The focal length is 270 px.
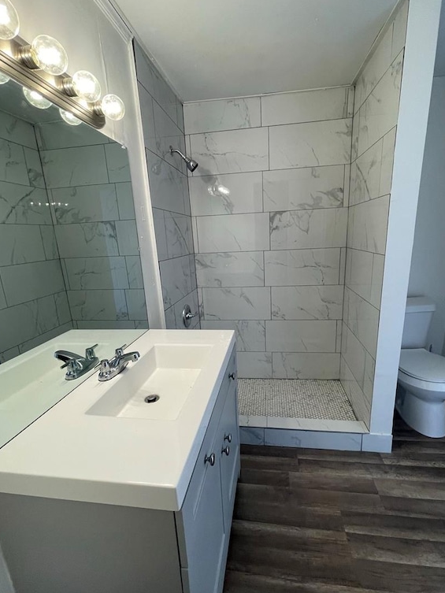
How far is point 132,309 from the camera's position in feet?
4.50

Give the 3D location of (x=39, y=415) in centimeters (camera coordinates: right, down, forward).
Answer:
(-54, 35, 81)

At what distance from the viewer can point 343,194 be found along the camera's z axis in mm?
2047

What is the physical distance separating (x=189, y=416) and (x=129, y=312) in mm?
743

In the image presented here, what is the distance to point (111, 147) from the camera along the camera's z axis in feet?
4.07

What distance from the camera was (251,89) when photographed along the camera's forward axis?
192 centimetres

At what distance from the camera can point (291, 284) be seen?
2.27 metres

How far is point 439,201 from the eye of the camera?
79.7 inches

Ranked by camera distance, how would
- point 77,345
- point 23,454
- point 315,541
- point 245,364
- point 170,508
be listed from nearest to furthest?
point 170,508 → point 23,454 → point 77,345 → point 315,541 → point 245,364

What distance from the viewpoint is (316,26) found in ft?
4.42

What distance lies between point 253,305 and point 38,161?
5.90 ft

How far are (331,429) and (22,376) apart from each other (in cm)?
173

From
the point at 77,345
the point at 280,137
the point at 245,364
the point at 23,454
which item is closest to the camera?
the point at 23,454

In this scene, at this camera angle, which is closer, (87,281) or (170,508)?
(170,508)

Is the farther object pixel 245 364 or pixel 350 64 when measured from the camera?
pixel 245 364

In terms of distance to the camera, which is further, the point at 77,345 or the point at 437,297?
the point at 437,297

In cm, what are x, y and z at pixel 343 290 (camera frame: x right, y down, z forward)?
(101, -5, 219)

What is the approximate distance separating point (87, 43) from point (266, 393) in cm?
235

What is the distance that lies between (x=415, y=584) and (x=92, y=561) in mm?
1280

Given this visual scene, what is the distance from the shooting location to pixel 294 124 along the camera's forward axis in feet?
6.60

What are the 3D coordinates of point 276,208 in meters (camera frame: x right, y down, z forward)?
(0.44, -0.71, 2.16)

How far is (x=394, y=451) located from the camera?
1.68m

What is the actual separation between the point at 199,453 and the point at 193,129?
2.25 metres
